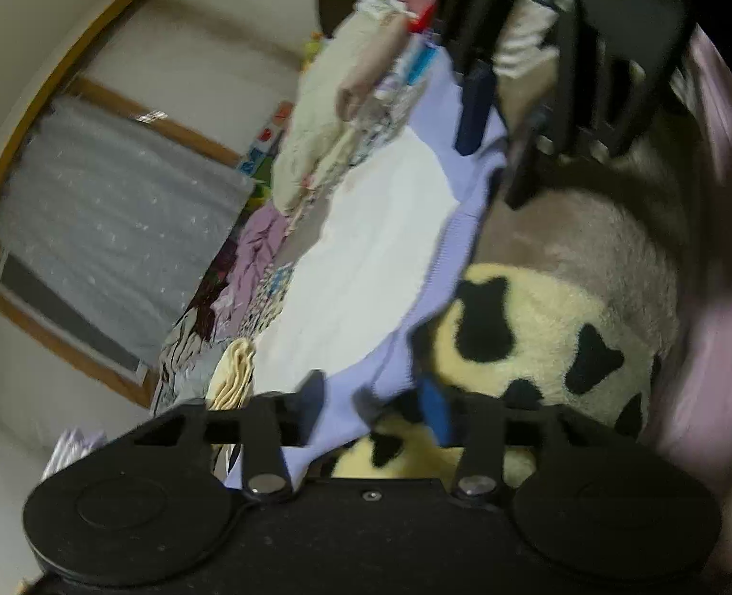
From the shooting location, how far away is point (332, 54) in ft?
3.296

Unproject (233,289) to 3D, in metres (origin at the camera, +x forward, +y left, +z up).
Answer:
(1.401, 0.548, 0.034)

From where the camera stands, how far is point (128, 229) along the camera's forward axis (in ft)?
5.056

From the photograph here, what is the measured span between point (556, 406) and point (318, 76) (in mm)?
1244

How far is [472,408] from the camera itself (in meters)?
0.089

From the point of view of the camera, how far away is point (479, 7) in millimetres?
106

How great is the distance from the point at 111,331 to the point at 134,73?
60.54 inches

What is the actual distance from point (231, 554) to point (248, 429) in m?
0.039

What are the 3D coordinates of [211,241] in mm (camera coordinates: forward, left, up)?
(1698, 794, 288)

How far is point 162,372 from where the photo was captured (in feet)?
4.856

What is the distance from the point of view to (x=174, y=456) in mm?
63

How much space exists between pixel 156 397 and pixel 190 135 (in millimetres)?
1435

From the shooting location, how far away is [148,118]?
156.1cm

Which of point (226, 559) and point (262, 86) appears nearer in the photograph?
point (226, 559)

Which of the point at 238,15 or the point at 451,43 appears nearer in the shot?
the point at 451,43

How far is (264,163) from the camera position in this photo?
5.881 ft

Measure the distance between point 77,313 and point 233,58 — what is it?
174.4 cm

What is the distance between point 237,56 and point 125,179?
39.28 inches

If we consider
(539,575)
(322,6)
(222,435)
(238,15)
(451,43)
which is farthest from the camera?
(238,15)

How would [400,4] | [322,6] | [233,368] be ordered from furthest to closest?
[322,6], [400,4], [233,368]

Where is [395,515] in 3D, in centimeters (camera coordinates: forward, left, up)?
(5.4, -0.5, -3.8)

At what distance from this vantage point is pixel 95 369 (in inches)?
61.78

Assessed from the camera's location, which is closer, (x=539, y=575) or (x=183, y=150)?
(x=539, y=575)
